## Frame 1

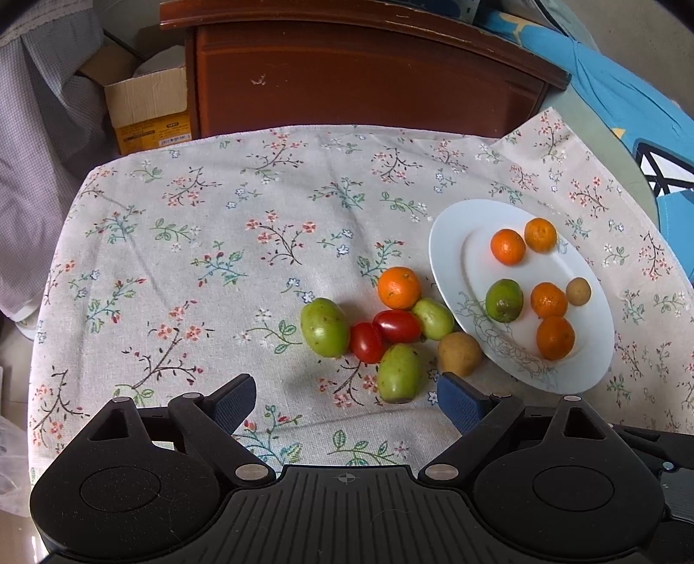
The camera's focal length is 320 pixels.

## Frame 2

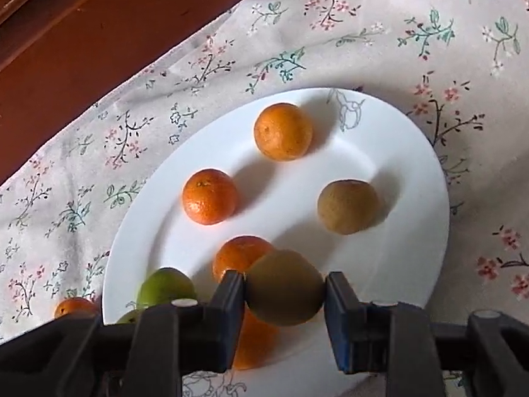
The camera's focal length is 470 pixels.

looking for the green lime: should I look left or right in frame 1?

right

